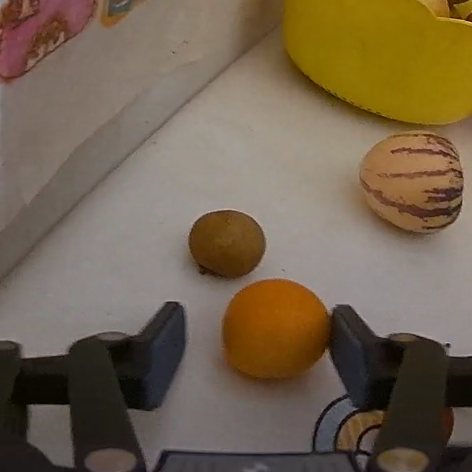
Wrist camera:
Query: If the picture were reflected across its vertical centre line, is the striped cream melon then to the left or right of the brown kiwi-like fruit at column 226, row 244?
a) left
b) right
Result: a)
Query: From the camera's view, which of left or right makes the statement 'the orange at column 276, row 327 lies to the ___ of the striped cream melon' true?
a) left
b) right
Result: a)
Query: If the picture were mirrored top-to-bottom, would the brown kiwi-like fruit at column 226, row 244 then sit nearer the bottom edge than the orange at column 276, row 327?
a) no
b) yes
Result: b)
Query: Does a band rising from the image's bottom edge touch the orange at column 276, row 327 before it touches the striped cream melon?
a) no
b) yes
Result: b)
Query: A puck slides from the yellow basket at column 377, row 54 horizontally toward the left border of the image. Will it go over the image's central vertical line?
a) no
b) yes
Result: b)
